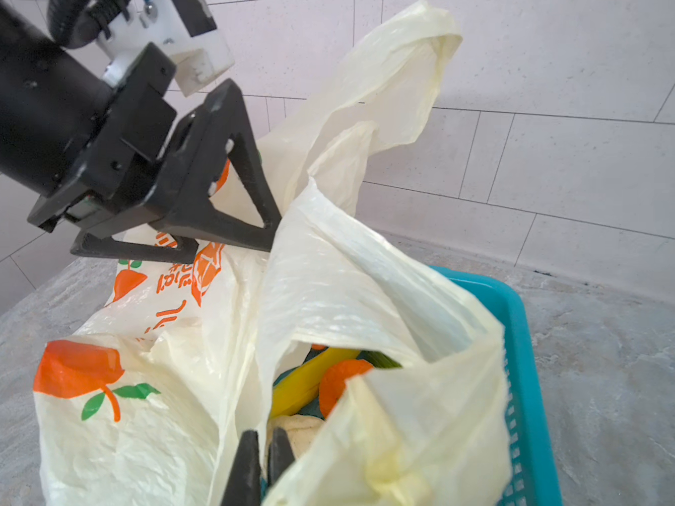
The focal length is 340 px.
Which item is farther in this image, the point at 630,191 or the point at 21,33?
the point at 630,191

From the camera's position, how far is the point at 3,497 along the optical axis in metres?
0.296

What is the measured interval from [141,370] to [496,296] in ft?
1.097

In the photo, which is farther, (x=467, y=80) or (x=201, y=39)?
(x=467, y=80)

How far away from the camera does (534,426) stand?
0.279 m

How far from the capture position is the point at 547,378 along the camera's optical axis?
43.0cm

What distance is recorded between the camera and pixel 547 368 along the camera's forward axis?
0.440m

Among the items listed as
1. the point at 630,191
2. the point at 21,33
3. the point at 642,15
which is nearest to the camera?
the point at 21,33

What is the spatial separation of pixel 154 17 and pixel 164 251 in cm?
10.3

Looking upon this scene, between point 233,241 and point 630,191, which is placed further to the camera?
point 630,191

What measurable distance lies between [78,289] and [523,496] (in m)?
0.645

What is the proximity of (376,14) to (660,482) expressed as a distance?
1.768 feet

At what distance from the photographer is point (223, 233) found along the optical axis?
15.5cm

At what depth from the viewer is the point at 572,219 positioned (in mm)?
517

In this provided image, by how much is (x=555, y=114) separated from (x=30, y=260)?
880 millimetres

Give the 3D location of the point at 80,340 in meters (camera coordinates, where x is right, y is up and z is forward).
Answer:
(-0.179, -0.057, 0.205)

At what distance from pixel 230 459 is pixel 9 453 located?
41.5 cm

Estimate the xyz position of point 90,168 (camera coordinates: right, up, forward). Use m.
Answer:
(-0.092, 0.030, 0.110)

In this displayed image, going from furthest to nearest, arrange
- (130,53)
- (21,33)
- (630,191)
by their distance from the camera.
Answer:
(630,191) > (130,53) > (21,33)

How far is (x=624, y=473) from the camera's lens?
365 mm

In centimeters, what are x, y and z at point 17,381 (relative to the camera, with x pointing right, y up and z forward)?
(-44.4, -16.9, 39.0)

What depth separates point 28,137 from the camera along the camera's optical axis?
0.109 m

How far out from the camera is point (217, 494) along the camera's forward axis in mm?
134
